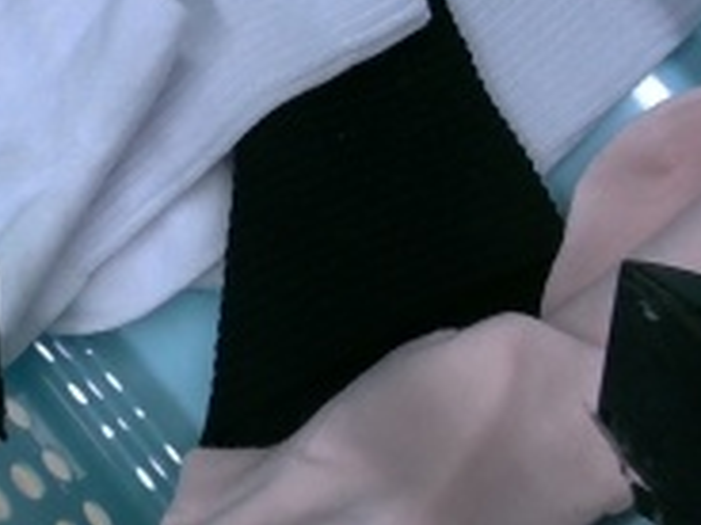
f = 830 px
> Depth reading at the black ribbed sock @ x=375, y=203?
17.9 centimetres
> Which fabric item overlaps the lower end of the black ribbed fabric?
The pink fabric
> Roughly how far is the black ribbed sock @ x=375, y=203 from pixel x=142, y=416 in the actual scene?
7.8 centimetres
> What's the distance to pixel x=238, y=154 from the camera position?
18.0 centimetres
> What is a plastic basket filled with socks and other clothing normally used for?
Holding or carrying laundry
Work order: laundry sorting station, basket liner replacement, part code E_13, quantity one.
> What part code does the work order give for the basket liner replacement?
The part code given is E_13.
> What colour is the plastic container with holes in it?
The plastic container is blue-green.
